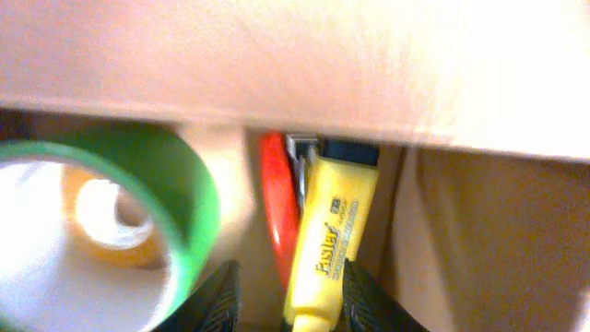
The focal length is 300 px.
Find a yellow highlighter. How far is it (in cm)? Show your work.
Location: (343, 180)
Opposite edges: (299, 232), (358, 243)
Span in the image = sqrt((358 - 299)^2 + (243 - 232)^2) = 60 px
Physical span: about 2.4 cm
Distance = focal length * physical span / span in the image = 300 * 2.4 / 60 = 12.0 cm
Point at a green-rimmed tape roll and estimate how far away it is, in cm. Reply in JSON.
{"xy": [134, 152], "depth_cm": 11.3}
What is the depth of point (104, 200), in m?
0.15
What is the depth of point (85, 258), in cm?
15.3
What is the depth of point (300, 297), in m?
0.12
